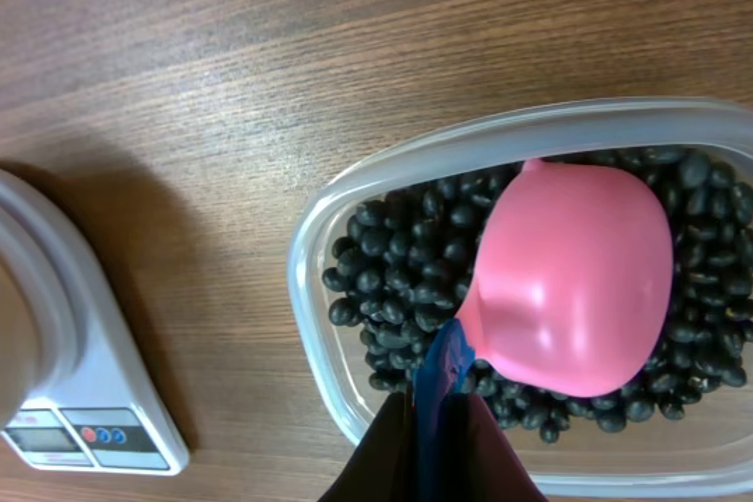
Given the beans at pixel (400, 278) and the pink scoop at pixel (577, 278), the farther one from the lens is the beans.
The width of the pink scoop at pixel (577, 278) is 0.057 metres.
